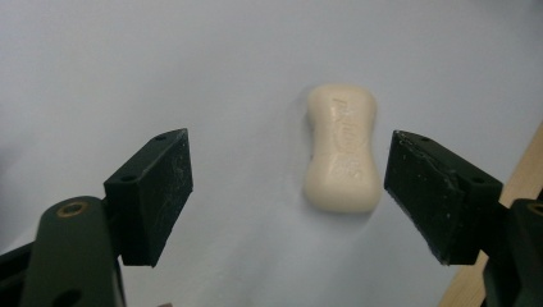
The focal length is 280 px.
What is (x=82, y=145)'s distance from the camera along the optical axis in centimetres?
21.1

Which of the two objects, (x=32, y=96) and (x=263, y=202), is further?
(x=32, y=96)

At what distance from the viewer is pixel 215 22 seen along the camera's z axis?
0.822 ft

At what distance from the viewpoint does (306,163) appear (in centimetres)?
21.0

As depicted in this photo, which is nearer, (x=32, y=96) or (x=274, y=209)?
(x=274, y=209)

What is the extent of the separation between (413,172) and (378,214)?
11.8 centimetres

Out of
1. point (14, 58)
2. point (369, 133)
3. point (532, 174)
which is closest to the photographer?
point (369, 133)

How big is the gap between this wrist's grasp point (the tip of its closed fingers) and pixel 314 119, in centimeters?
9.6

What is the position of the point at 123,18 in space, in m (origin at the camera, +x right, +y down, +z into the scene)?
(-0.135, -0.123, 0.251)

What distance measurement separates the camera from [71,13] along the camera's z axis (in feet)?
0.827

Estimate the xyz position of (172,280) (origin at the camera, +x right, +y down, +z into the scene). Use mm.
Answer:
(-65, 83, 181)

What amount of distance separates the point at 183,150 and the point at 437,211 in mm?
83

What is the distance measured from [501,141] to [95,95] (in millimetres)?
329

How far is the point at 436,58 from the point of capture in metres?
0.243

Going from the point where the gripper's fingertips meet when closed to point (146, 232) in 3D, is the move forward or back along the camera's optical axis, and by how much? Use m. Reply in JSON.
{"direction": "back", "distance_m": 0.032}

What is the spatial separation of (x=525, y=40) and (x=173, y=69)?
0.317 meters

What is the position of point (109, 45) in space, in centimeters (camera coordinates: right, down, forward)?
(-14.2, -9.5, 24.2)

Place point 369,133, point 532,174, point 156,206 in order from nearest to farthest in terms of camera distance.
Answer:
point 156,206, point 369,133, point 532,174

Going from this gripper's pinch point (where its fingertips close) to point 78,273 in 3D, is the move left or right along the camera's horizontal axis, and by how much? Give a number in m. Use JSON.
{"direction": "left", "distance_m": 0.042}

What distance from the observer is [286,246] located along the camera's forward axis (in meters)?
0.190

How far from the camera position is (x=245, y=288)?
0.181 metres

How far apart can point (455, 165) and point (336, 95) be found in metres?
0.124

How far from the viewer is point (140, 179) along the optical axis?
72 mm

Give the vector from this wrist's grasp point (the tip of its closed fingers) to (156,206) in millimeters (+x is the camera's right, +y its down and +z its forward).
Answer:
(-38, 20, -27)

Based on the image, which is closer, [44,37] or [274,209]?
[274,209]

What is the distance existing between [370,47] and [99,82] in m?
0.234

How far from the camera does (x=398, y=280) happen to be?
184 mm
